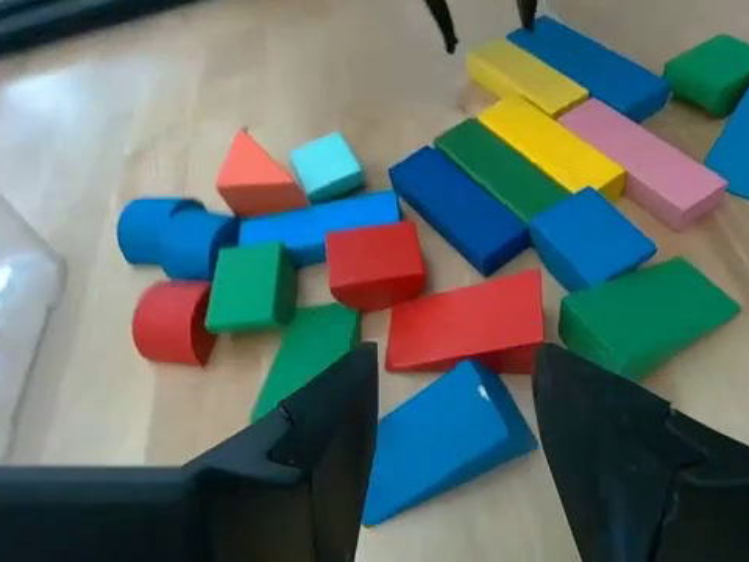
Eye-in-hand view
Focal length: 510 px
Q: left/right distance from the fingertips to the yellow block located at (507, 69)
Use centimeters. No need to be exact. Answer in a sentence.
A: The off-center distance of the yellow block located at (507, 69) from the gripper centerline is 4 centimeters to the right.
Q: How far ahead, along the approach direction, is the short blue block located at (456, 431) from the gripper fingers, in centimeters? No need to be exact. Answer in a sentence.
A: In the pointing direction, the distance still to close between the jaws and the short blue block located at (456, 431) is 3 centimeters.
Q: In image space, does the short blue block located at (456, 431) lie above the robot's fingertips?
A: No.
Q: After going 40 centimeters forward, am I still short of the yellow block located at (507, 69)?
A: No.
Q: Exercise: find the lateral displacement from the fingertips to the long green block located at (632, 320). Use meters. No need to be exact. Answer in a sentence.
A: I need to move sideways to line up with the long green block located at (632, 320), and the move is 0.06 meters to the right.
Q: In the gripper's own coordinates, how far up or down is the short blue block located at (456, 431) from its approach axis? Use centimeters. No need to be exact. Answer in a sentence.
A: The up/down move of the end effector in its own frame that lines it up with the short blue block located at (456, 431) is 4 centimeters down.
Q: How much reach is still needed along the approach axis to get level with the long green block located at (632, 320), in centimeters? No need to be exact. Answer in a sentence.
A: The forward offset of the long green block located at (632, 320) from the gripper's fingertips along the tool axis is 5 centimeters.
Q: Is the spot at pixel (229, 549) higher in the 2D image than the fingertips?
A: No.
